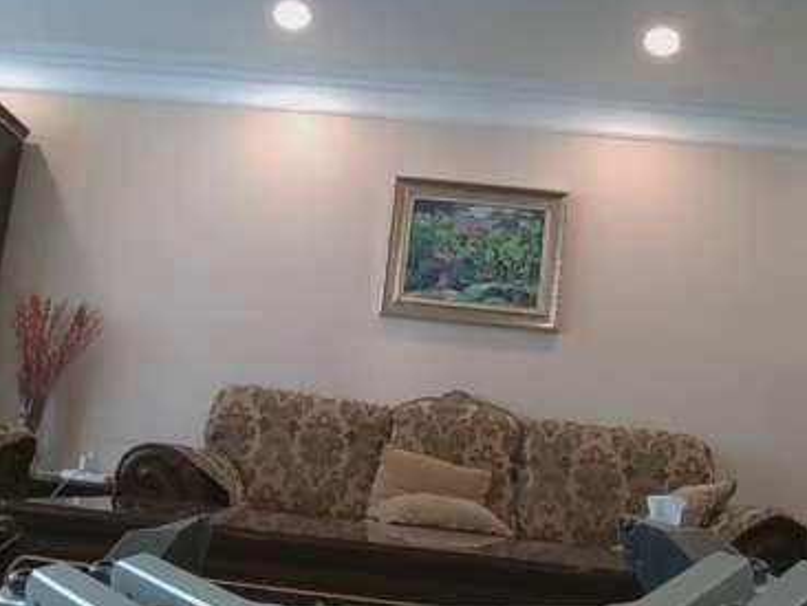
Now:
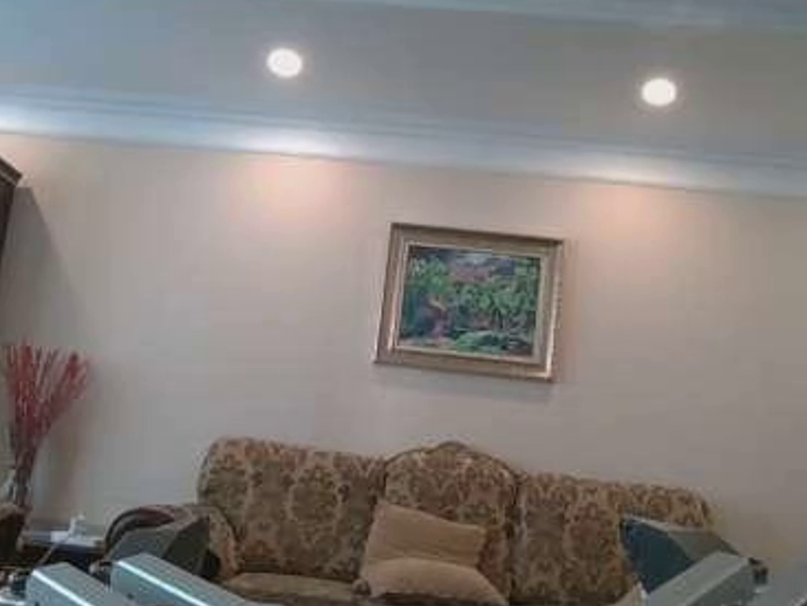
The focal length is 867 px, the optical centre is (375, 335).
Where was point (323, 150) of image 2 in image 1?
[327, 105]
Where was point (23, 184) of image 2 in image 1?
[30, 140]
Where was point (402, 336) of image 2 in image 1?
[407, 288]
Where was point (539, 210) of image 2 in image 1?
[542, 164]
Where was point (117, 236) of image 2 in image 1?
[125, 191]
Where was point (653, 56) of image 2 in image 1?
[657, 2]
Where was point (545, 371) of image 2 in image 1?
[549, 321]
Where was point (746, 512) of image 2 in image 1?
[749, 459]
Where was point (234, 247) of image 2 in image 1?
[241, 201]
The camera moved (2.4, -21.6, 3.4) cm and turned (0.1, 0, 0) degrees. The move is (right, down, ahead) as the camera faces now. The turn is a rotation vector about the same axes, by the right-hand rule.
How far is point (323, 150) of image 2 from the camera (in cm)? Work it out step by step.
Match in image 1: (327, 105)
Lens distortion: small
With the camera's turn undone = (327, 105) rotated by (-0.1, 0, 0) degrees = (327, 107)
Shift in y = 107 − 150 = -43 px
Pixels from centre = 107 − 335 = -228 px
Depth = (focal length × move down − pixels from centre × move ahead) / shift = (867 × (-21.6) − (-228) × 3.4) / (-43) = (-18727.2 − (-775.2)) / (-43) = -17952 / (-43) = 417.5 cm
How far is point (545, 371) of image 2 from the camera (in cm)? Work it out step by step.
Match in image 1: (549, 321)
Lens distortion: small
With the camera's turn undone = (549, 321) rotated by (-0.1, 0, 0) degrees = (549, 323)
Shift in y = 323 − 371 = -48 px
Pixels from centre = 323 − 335 = -12 px
Depth = (focal length × move down − pixels from centre × move ahead) / shift = (867 × (-21.6) − (-12) × 3.4) / (-48) = (-18727.2 − (-40.8)) / (-48) = -18686.4 / (-48) = 389.3 cm
